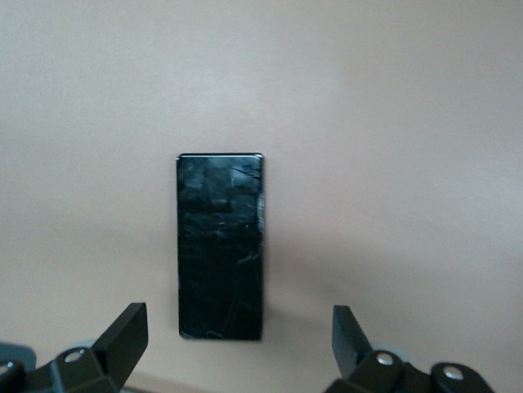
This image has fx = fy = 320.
How far forward is the phone at x=221, y=246, measured from the fingertips along where the gripper points? (Unit: cm)
Answer: About 9.9 centimetres
Can you see if the phone at x=221, y=246 is left of the fingertips?
Answer: Yes
How much should the hand move up or down, in its own frame, to line up with the phone at x=221, y=246? (Unit: cm)
Answer: Up 0.8 centimetres
